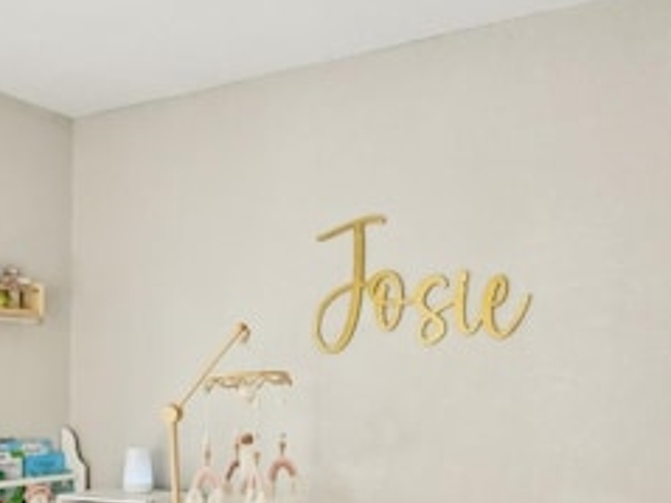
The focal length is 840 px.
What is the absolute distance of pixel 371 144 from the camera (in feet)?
9.36

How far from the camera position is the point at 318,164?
117 inches

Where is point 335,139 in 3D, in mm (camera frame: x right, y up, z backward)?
(3, 362, -2943)

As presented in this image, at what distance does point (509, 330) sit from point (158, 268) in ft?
4.86

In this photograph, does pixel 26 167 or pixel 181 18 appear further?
pixel 26 167

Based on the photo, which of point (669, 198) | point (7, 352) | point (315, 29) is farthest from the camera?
point (7, 352)

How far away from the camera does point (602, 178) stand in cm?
243

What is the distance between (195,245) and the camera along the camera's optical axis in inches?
128

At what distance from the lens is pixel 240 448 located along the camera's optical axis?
2492 millimetres

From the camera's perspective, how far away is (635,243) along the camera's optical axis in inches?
92.8

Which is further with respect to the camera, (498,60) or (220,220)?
(220,220)

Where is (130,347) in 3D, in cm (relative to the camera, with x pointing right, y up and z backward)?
(-82, -40, -337)

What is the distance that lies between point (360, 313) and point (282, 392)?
1.38 ft

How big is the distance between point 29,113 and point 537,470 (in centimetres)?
243

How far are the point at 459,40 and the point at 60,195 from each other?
1800 mm

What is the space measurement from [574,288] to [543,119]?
0.51m

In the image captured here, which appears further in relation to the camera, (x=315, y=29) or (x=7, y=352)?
(x=7, y=352)

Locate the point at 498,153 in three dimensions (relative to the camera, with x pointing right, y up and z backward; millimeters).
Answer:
(495, 283, -2613)

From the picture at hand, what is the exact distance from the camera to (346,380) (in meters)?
2.79

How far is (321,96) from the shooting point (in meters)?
3.00

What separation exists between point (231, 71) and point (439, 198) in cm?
94

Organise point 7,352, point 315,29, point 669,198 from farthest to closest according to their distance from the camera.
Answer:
point 7,352, point 315,29, point 669,198

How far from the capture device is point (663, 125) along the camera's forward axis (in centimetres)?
237
